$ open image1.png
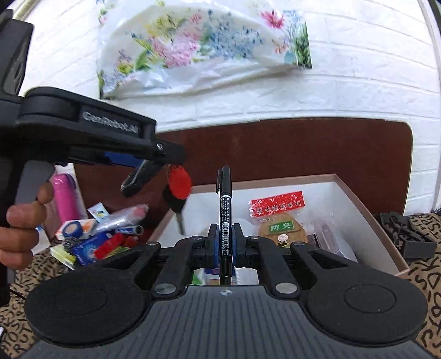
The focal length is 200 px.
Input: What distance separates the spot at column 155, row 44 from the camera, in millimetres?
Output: approx. 333 millimetres
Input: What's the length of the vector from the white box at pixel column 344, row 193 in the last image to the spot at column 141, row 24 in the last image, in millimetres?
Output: approx. 489 millimetres
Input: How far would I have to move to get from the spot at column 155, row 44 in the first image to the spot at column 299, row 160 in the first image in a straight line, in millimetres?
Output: approx. 368 millimetres
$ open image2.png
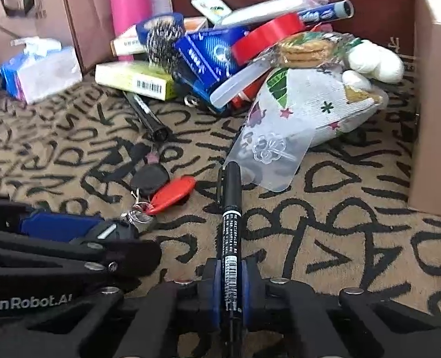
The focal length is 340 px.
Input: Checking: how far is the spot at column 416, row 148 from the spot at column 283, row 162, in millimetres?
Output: approx. 88 millimetres
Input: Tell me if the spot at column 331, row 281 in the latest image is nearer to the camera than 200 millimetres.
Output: yes
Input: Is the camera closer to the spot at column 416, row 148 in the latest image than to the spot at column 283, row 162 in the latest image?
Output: yes
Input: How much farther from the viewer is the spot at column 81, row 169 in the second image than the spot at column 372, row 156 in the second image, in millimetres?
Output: approx. 48 millimetres
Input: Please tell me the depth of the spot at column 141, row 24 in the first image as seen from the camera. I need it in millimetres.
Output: approx. 291 millimetres
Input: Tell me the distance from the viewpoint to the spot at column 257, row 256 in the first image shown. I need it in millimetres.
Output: approx. 88 millimetres
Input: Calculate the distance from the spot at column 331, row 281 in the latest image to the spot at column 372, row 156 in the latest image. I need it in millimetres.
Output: approx. 117 millimetres
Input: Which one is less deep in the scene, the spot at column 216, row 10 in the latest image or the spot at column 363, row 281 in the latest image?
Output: the spot at column 363, row 281 in the latest image
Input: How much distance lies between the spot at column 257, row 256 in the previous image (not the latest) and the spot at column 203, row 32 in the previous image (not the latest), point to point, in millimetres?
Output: approx. 382 millimetres
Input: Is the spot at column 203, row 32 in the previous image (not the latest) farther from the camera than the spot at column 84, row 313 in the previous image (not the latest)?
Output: yes
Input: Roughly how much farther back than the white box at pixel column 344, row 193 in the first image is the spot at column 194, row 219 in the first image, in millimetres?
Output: approx. 102 millimetres
